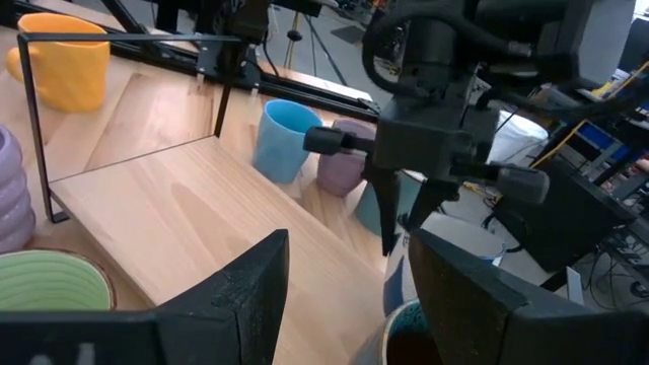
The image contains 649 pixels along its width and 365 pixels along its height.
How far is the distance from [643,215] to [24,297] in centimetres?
303.2

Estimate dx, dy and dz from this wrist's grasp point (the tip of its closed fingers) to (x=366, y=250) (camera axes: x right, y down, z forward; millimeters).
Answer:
(52, 74, 358)

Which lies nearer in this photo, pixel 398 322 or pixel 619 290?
pixel 398 322

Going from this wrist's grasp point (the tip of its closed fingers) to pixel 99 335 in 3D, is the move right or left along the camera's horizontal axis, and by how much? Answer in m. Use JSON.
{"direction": "left", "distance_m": 0.034}

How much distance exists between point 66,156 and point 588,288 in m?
2.845

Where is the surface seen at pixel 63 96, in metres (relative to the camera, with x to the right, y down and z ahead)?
(-0.341, -0.117, 0.429)

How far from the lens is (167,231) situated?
311 mm

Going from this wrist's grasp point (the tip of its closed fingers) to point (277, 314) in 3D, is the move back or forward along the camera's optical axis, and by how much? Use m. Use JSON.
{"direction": "back", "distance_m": 0.021}

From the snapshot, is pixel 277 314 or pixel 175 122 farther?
pixel 175 122

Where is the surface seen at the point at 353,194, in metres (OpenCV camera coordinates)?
(0.052, 0.014, 0.560)

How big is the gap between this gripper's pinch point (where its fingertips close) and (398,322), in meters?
0.120

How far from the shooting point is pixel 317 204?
0.504 m

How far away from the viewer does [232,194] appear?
0.383m

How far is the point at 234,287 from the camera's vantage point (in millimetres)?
66

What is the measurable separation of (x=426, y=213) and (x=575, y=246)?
2.381 meters

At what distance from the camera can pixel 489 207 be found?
102.37 inches

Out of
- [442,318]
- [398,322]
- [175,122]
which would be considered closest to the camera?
[442,318]

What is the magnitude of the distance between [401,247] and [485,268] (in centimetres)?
20.7

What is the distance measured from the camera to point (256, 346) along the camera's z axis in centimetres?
6.9

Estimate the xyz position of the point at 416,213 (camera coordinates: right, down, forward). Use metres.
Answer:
(0.077, 0.023, 0.271)

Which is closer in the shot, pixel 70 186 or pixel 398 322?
pixel 398 322

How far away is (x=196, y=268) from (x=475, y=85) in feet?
0.899

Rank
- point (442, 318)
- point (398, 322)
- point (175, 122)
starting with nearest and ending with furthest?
point (442, 318)
point (398, 322)
point (175, 122)

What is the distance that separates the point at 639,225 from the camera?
203.3 cm

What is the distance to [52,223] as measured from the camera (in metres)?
0.318

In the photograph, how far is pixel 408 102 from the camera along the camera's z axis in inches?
9.32

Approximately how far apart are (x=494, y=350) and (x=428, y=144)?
154 millimetres
